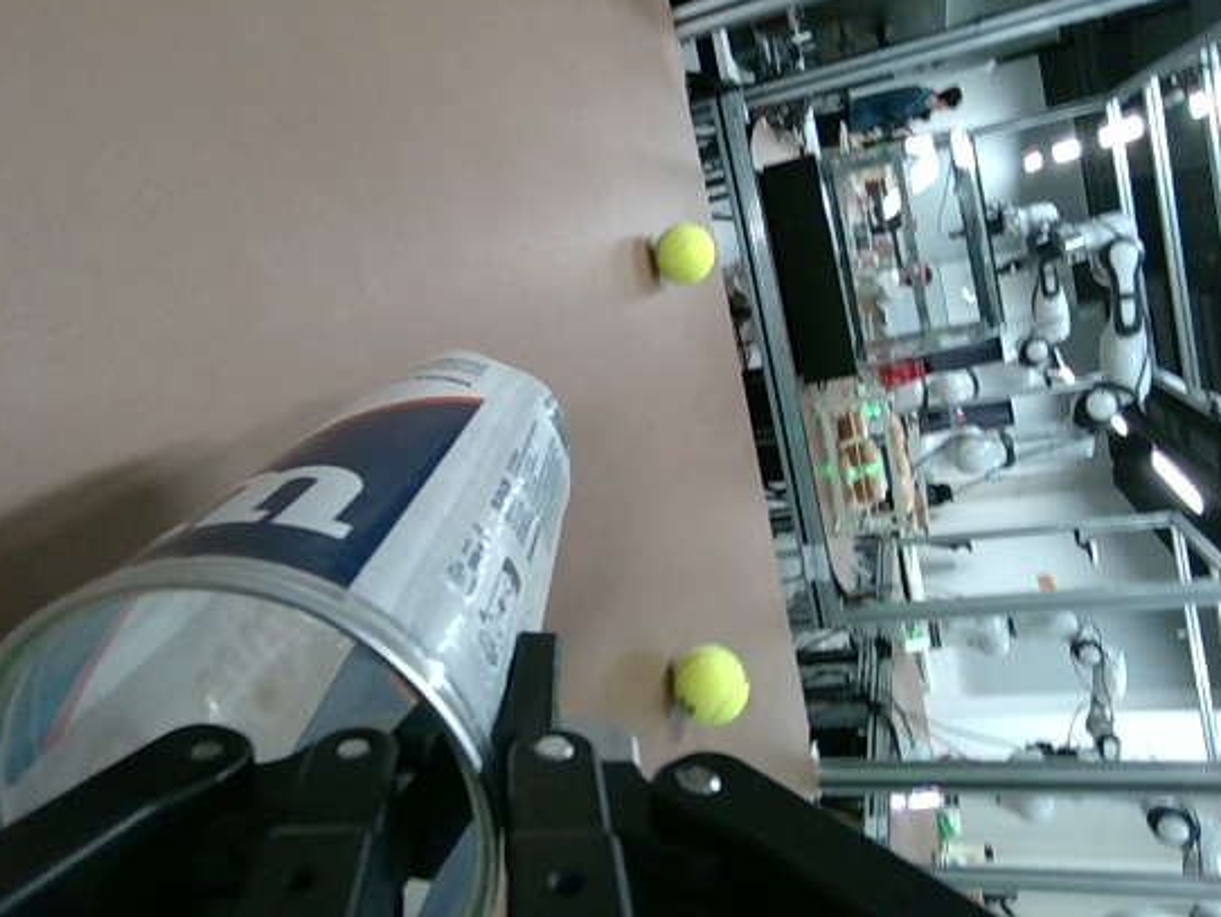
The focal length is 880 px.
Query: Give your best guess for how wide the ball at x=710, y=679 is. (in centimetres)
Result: My estimate is 6.7 centimetres.
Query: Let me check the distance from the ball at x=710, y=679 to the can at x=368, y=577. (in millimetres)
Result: Best guess: 687 millimetres.
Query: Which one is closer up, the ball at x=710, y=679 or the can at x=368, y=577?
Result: It looks like the can is nearer.
